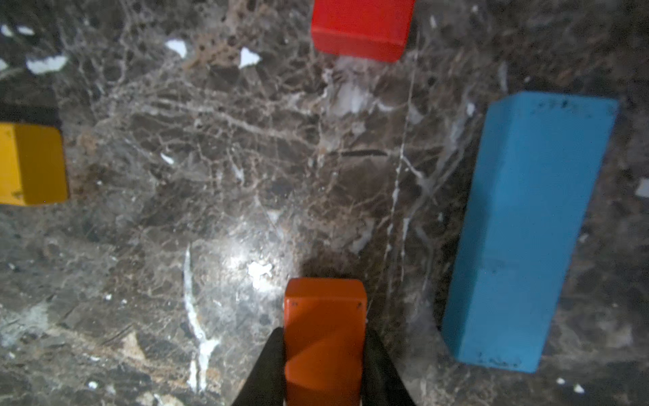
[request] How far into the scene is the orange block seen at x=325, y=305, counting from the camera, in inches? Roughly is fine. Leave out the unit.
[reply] 3
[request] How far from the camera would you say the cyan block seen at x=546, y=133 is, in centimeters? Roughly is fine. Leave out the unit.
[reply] 7
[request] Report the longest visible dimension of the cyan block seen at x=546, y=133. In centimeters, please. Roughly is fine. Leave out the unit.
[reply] 9
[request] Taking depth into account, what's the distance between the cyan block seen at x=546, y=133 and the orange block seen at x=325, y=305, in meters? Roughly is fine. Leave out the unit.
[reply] 0.08
